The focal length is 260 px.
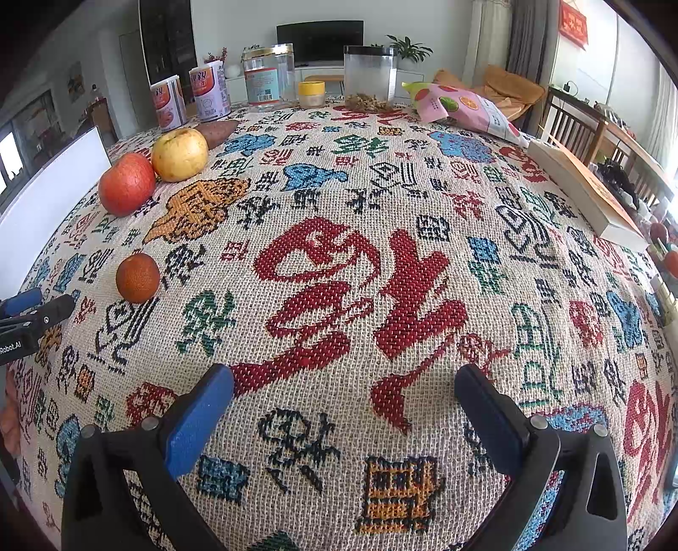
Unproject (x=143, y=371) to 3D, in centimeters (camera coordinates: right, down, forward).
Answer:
(-10.8, 4.3, 10.7)

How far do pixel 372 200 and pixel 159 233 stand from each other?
0.170 metres

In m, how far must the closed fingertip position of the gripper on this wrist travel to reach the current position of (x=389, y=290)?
0.045

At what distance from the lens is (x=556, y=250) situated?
0.153m

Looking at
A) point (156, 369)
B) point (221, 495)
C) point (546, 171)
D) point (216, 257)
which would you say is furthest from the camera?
point (546, 171)

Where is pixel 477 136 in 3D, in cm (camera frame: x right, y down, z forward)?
(20.4, -23.5, 30.5)

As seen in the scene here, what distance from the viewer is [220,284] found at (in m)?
0.141

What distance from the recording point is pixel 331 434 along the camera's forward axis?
0.313 ft

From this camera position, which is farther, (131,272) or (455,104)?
(455,104)

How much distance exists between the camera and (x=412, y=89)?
1.074ft

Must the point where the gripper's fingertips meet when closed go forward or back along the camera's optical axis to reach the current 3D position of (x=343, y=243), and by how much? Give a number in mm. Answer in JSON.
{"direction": "forward", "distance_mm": 30}

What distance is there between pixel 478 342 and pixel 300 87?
17.62 inches

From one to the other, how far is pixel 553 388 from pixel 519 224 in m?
0.124

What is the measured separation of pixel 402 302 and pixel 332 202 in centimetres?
8.7

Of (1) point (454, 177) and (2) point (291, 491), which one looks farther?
(1) point (454, 177)

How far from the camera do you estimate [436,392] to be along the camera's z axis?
105mm

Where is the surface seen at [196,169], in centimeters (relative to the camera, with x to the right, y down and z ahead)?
(-15.2, -12.8, 22.0)

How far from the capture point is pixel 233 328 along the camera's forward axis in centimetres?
12.5

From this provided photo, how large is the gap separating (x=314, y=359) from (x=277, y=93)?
440mm

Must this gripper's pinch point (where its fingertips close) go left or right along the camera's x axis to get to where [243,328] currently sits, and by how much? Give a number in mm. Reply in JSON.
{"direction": "left", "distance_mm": 52}

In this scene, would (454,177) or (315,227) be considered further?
(454,177)

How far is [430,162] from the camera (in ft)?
0.752

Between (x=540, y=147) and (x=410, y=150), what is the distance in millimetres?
227

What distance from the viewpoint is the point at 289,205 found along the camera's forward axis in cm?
17.6

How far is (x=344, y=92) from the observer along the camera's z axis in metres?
0.337

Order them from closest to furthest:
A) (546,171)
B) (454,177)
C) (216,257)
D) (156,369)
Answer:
(156,369), (216,257), (454,177), (546,171)

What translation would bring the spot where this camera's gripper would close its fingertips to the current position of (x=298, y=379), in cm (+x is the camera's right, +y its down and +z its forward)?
(-2.1, 0.2, -1.9)
